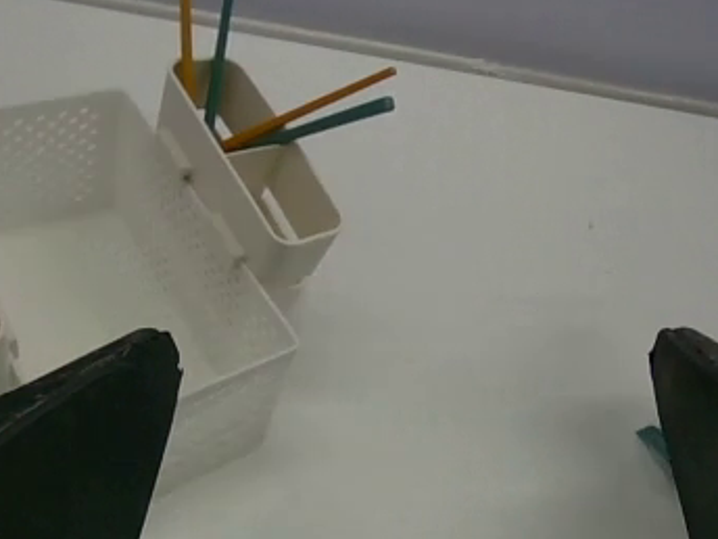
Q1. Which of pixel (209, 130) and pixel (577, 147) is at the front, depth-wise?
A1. pixel (209, 130)

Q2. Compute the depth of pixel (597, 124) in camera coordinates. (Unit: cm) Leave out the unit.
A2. 78.3

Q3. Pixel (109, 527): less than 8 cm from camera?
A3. No.

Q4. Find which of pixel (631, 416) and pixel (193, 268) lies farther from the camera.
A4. pixel (631, 416)

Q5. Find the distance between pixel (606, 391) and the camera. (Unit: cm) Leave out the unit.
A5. 56.6

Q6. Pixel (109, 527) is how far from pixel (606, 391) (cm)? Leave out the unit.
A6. 49.2

